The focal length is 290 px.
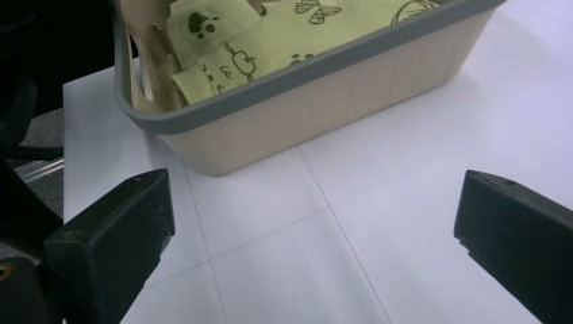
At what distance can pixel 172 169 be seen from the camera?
246 mm

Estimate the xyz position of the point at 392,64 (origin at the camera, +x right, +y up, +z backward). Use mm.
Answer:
(70, 64, -192)

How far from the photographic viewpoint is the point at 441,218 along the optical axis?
0.638 feet

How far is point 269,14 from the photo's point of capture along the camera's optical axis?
27.1 centimetres

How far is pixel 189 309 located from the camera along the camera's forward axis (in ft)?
0.621

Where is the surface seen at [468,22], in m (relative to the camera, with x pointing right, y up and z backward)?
(0.117, 0.090, -0.187)

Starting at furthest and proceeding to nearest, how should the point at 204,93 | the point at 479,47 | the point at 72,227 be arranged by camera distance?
1. the point at 479,47
2. the point at 204,93
3. the point at 72,227

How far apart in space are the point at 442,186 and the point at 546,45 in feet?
0.566

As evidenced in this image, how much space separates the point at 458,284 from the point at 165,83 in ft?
0.879

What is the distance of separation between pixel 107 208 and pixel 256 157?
15.9 cm

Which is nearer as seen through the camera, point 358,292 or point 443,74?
point 358,292

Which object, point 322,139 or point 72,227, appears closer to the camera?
point 72,227

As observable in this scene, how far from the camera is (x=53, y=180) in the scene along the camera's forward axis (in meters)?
1.110

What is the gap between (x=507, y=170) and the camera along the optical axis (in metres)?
0.203

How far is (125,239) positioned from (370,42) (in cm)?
15.3

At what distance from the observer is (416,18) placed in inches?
6.48

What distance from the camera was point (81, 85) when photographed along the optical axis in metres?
0.317
